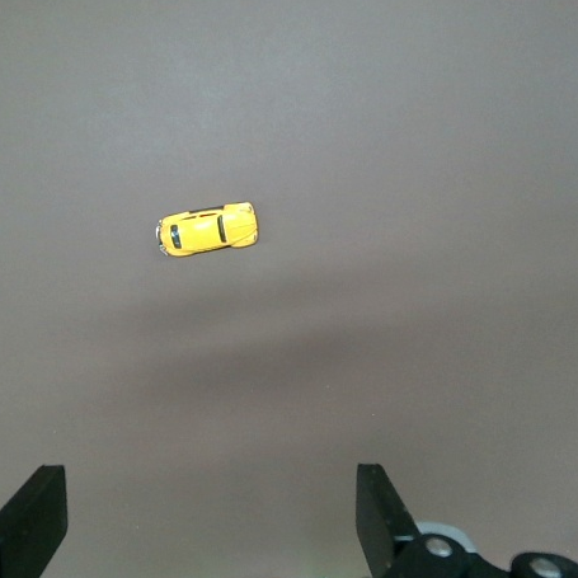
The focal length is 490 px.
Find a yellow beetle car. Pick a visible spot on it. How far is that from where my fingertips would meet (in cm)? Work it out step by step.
Where the fingertips would meet: at (213, 472), depth ≈ 16.4 cm
Yellow beetle car: at (198, 230), depth ≈ 51.9 cm
Ahead = object depth − fingertip depth = 51.9 − 16.4 = 35.5 cm
Right of the fingertips ≈ -3.7 cm
Down from the fingertips ≈ -12.1 cm
Total distance = √(ahead² + right² + down²) = √(35.5² + (-3.7)² + (-12.1)²) = 37.7 cm
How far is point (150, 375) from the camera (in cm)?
58.6
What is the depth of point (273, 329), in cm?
57.6
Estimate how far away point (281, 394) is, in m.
0.594
